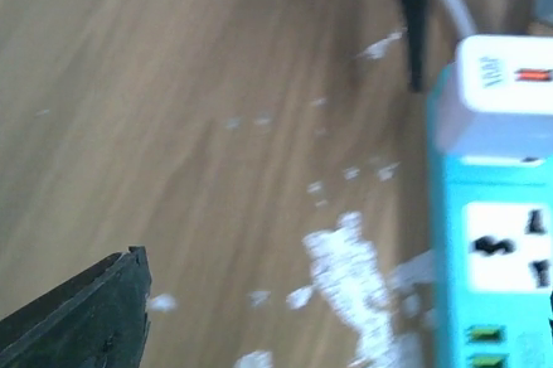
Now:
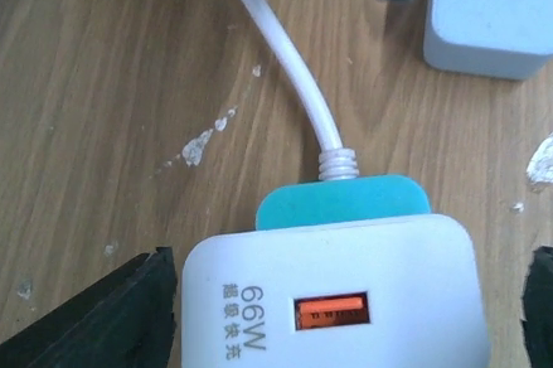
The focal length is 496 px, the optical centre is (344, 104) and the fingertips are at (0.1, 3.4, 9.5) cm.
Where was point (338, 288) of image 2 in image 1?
[539, 67]
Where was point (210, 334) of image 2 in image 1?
[475, 76]
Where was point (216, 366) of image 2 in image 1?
[477, 89]
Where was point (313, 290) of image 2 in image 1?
[525, 65]
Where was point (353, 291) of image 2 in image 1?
[547, 69]
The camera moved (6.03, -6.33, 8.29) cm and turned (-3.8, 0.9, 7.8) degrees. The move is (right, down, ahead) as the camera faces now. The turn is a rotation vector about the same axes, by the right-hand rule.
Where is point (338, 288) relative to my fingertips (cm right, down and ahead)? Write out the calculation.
Same point in image 1: (539, 67)
Lens distortion: small
Corrected for the turn = (539, 67) rotated by (3.8, -0.9, -7.8) degrees = (523, 8)
Shift in y = 8 − 288 = -280 px
Pixels from centre = 8 − 104 = -96 px
Depth = (focal length × move down − pixels from centre × move ahead) ÷ shift = (496 × (-6.33) − (-96) × 8.29) ÷ (-280) = (-3139.68 − (-795.84)) ÷ (-280) = -2343.84 ÷ (-280) = 8.4 cm
Right of the camera = (x − centre x) × depth ÷ focal length = (338 − 344) × 8.4 ÷ 496 = -0.1 cm
Down from the camera = (y − centre y) × depth ÷ focal length = (288 − 104) × 8.4 ÷ 496 = 3.1 cm
Offset = (right, down, depth) − fingertips = (-0.1, 3.1, 8.4) − (0.1, 3.4, 9.5) = (-0.2, -0.3, -1.1) cm
Between the fingers? yes
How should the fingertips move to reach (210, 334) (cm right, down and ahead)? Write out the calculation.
Same point in image 1: (475, 76)
Lens distortion: small
Corrected for the turn = (475, 76) rotated by (3.8, -0.9, -7.8) degrees = (460, 26)
Shift in y = 26 − 334 = -308 px
Pixels from centre = 26 − 104 = -78 px
Depth = (focal length × move down − pixels from centre × move ahead) ÷ shift = (496 × (-6.33) − (-78) × 8.29) ÷ (-308) = (-3139.68 − (-646.62)) ÷ (-308) = -2493.06 ÷ (-308) = 8.1 cm
Right of the camera = (x − centre x) × depth ÷ focal length = (210 − 344) × 8.1 ÷ 496 = -2.2 cm
Down from the camera = (y − centre y) × depth ÷ focal length = (334 − 104) × 8.1 ÷ 496 = 3.8 cm
Offset = (right, down, depth) − fingertips = (-2.2, 3.8, 8.1) − (0.1, 3.4, 9.5) = (-2.3, 0.4, -1.4) cm
Between the fingers? maybe
